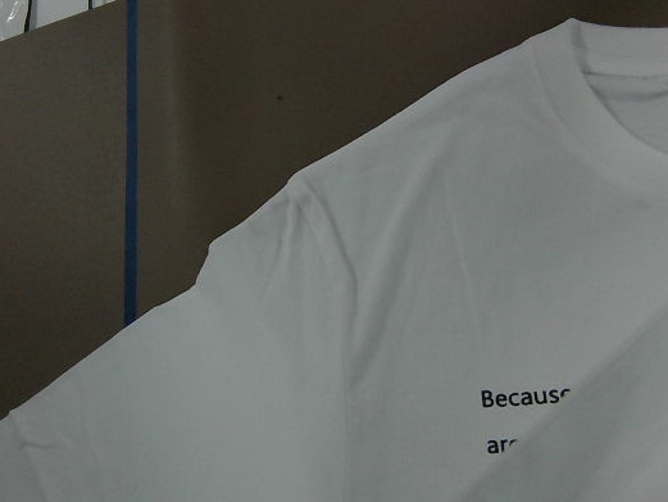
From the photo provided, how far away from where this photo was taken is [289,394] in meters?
0.35

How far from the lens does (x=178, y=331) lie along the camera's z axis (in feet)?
1.27

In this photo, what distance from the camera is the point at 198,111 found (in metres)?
0.41

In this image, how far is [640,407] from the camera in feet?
0.90

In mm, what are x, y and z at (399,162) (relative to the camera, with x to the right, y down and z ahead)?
(39, -52, 348)

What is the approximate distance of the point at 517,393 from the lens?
0.30m

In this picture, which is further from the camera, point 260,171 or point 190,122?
point 190,122

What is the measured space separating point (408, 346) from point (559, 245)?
97mm

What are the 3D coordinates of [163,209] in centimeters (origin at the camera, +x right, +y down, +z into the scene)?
(-11.7, -2.8, 41.1)

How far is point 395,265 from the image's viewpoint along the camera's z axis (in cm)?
33.9

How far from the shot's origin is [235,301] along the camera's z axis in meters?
0.37

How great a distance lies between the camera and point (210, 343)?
1.235ft

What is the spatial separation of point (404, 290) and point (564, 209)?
9.7 centimetres

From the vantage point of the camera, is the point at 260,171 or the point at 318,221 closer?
the point at 318,221

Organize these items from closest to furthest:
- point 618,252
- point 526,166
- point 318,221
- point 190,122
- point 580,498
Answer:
1. point 580,498
2. point 618,252
3. point 526,166
4. point 318,221
5. point 190,122

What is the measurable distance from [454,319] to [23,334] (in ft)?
1.03

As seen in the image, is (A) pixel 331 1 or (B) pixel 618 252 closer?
(B) pixel 618 252

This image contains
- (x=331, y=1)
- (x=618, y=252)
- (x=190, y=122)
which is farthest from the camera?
(x=190, y=122)

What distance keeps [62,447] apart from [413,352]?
0.829 feet

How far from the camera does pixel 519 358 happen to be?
0.30 meters

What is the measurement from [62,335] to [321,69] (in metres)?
0.26

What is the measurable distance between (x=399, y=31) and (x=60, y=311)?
0.989 feet

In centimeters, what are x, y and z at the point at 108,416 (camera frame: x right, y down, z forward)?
(-14.8, 10.9, 39.7)
